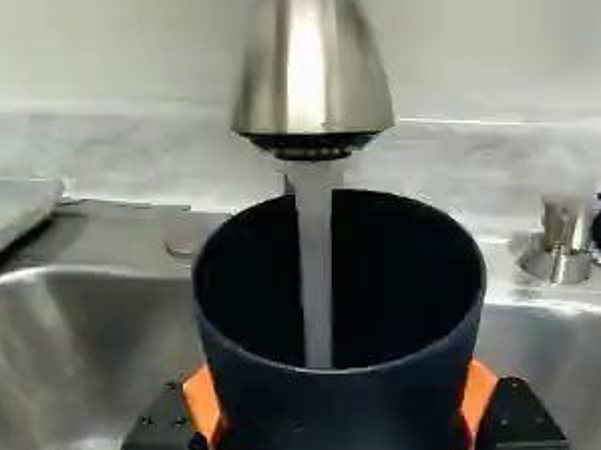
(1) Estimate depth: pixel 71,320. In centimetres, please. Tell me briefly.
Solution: From the lens, pixel 71,320 is about 40.0 cm away.
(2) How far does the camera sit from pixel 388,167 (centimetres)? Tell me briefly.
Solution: From the viewpoint of this photo, pixel 388,167 is 42.9 cm away.
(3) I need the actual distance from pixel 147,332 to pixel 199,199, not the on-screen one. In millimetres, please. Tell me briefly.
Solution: The vector from pixel 147,332 to pixel 199,199 has a length of 141 mm.
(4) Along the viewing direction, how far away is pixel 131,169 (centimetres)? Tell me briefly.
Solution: In camera coordinates, pixel 131,169 has a depth of 48.2 cm.
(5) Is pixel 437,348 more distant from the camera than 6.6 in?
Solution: No.
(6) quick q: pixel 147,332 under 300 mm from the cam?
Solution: No.
